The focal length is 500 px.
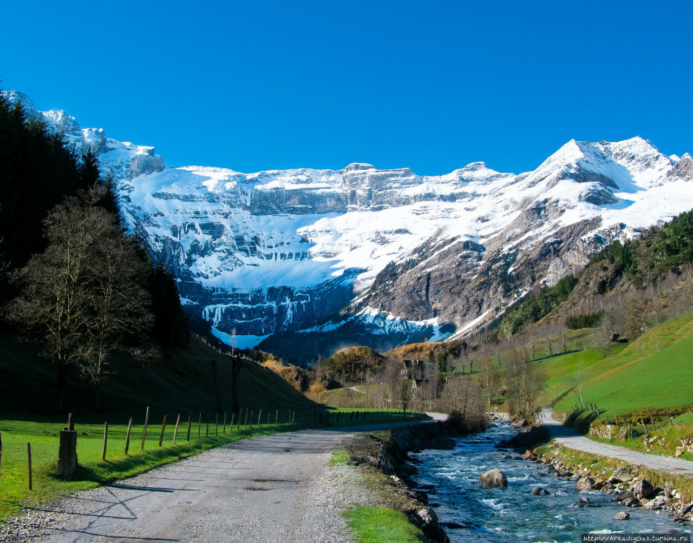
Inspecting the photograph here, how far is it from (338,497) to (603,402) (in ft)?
167

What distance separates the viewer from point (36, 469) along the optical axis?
16.6 m

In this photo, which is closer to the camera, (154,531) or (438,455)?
(154,531)

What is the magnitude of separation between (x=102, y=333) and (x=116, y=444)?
1434cm

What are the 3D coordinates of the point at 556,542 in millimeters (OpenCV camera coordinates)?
(9521, 12297, 22578)

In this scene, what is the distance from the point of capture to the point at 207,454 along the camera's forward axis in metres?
26.4

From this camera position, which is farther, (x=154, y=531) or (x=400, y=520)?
(x=400, y=520)

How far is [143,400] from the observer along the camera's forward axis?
46719mm

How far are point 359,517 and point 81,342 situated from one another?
33394 mm

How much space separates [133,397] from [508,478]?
33.9 metres

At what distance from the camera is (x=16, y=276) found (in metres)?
35.4

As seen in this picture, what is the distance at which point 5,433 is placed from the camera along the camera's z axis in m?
24.0

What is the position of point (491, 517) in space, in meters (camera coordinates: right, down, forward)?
(7.93, 13.42, 27.12)

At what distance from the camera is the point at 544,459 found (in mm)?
47062

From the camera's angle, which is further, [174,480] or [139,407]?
[139,407]

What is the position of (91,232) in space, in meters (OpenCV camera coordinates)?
(-18.66, -2.87, 36.44)

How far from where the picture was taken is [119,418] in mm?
37500

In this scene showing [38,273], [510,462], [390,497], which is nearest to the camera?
[390,497]

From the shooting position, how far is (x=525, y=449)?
56.7 m

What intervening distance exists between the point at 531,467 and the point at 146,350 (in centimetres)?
3899

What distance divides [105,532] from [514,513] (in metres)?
23.1

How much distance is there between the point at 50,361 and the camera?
4275cm

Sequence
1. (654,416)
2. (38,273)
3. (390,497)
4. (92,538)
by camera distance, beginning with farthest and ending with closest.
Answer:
(654,416) → (38,273) → (390,497) → (92,538)
